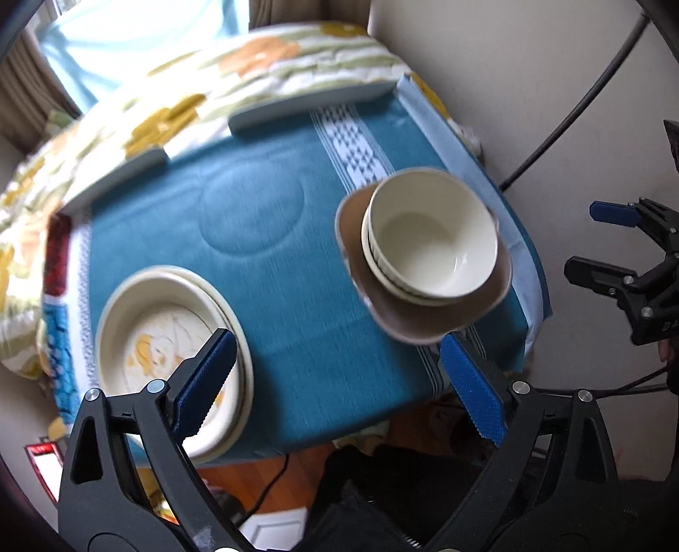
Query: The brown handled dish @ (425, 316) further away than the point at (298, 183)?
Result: No.
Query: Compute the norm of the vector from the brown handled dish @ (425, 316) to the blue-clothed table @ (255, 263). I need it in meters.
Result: 0.182
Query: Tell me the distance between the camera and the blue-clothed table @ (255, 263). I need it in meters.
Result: 0.272
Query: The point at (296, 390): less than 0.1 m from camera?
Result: No.
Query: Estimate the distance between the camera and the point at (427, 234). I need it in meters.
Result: 0.238
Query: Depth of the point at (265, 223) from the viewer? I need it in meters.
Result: 0.288
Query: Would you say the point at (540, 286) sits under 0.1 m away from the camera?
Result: No.
